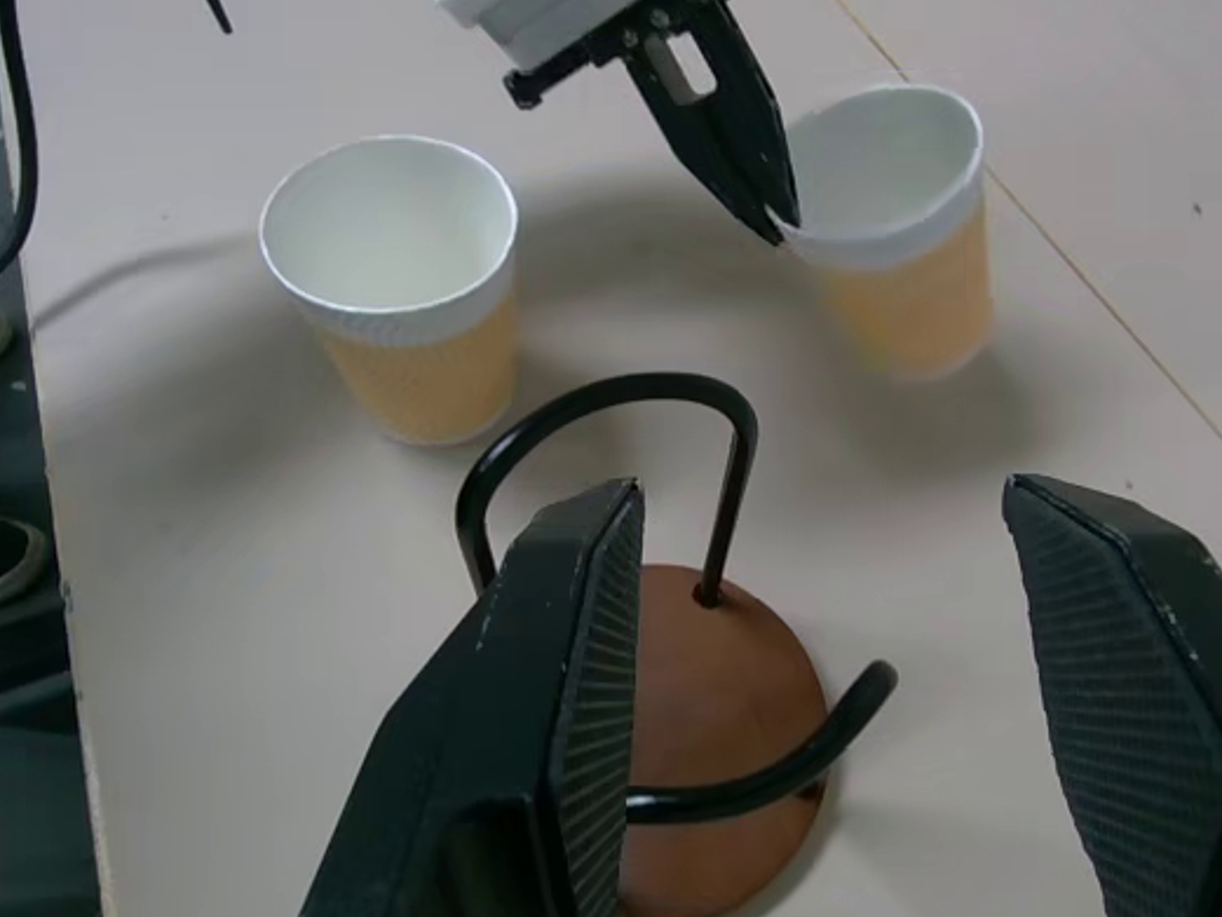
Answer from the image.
The cup @ (388, 235) width, in meters? 0.069
From the image, estimate how long the cup @ (388, 235) really is. Use meters. 0.099
